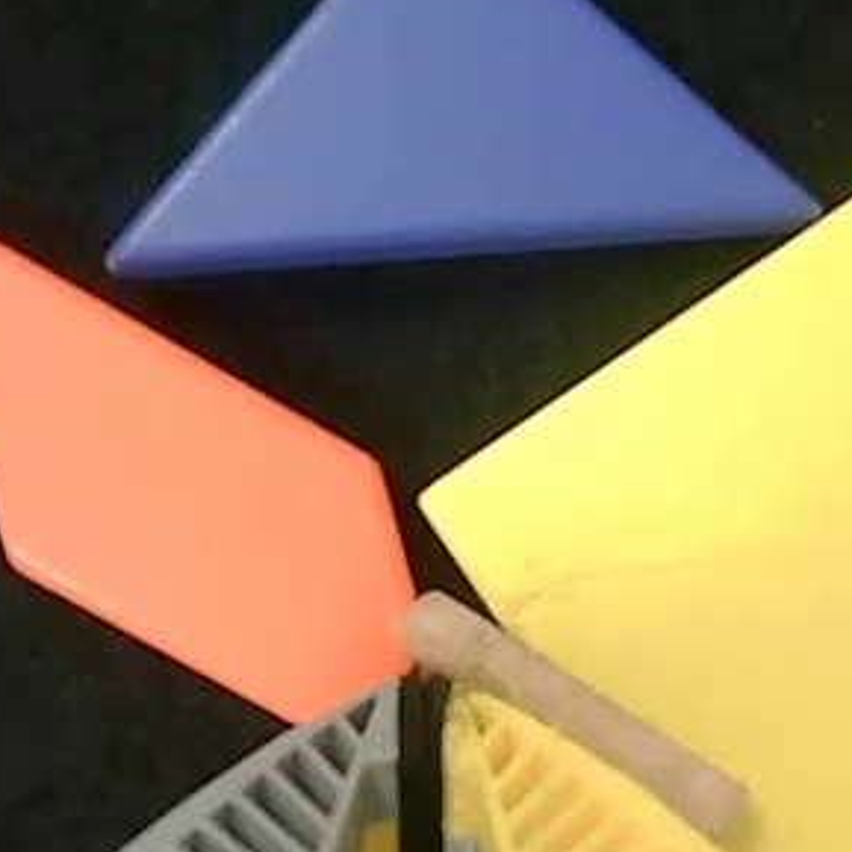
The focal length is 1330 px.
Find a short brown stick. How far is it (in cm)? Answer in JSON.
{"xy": [585, 711], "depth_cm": 13.1}
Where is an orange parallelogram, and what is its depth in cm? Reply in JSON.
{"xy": [157, 476], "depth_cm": 12.7}
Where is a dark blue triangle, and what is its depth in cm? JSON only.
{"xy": [452, 107], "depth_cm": 12.8}
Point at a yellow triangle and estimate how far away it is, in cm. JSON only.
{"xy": [762, 431], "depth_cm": 13.7}
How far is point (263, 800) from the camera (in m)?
0.112
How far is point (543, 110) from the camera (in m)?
0.128
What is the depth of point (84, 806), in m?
0.136
